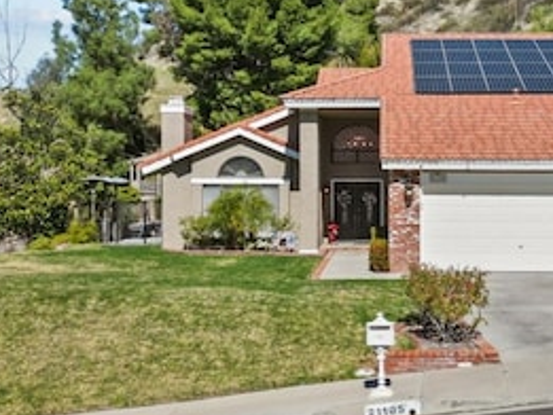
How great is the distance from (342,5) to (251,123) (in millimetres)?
20020

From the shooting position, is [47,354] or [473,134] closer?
[47,354]

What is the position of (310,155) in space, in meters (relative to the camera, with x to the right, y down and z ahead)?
(0.98, -1.48, 25.85)

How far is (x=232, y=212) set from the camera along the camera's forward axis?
2534 centimetres

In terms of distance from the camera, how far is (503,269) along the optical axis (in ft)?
68.8

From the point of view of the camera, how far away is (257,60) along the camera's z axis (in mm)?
40431

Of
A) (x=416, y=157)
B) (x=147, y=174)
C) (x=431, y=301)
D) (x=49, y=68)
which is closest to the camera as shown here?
(x=431, y=301)

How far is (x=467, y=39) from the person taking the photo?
1151 inches

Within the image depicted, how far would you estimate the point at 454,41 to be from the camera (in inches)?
1139

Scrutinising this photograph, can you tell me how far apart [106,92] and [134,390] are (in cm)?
3619

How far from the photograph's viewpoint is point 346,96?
24951 millimetres

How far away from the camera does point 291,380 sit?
12.8 m

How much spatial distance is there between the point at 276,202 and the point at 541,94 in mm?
8203

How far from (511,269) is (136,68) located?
31.9 metres

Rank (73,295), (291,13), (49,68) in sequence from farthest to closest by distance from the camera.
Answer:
(49,68) > (291,13) > (73,295)

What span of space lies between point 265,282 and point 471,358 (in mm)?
6641

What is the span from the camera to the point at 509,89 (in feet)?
79.0

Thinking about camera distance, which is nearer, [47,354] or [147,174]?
[47,354]

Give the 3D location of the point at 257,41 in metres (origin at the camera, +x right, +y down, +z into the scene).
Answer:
(-0.78, -7.16, 39.41)

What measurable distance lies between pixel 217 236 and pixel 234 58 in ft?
54.3

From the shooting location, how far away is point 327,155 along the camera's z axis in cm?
2784

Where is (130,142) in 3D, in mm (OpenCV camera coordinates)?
(-7602, -3420, 49037)

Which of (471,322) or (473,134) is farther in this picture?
(473,134)
